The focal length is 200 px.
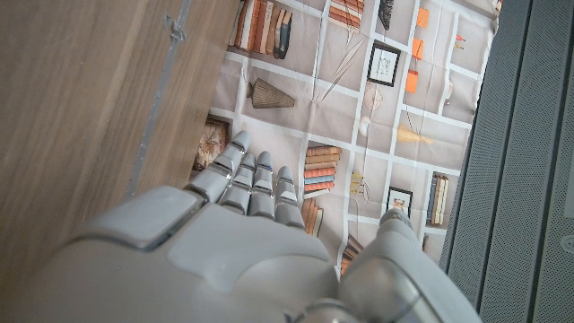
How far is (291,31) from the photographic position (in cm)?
56.1

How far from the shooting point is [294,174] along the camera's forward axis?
0.586 meters

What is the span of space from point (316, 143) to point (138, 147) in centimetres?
44.0

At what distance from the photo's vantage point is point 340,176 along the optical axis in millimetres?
618

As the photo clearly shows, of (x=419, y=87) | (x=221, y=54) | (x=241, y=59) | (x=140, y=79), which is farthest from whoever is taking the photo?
(x=419, y=87)

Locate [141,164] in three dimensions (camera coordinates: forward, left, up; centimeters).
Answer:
(26.7, 20.0, 0.5)

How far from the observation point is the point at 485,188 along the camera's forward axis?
1200 mm

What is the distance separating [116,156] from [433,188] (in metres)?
0.836

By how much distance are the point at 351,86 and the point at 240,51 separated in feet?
1.092

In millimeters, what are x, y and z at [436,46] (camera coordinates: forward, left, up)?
(661, -483, 376)

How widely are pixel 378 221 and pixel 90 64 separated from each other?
2.322 feet

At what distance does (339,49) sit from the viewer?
59.3cm

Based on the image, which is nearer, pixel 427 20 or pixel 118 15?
pixel 118 15

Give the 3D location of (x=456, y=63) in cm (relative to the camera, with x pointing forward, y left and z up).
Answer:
(68.1, -56.5, 33.3)

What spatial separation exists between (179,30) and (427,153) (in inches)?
29.47

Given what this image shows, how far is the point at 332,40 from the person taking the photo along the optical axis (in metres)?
0.587

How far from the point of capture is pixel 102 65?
0.167 m

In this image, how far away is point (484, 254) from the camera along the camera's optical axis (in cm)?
113.6

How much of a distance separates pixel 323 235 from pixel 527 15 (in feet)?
5.880

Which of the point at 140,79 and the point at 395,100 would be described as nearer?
the point at 140,79

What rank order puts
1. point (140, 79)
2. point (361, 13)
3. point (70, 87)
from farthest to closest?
point (361, 13) → point (140, 79) → point (70, 87)

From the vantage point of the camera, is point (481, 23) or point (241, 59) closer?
point (241, 59)

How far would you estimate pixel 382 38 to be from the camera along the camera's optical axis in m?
0.619
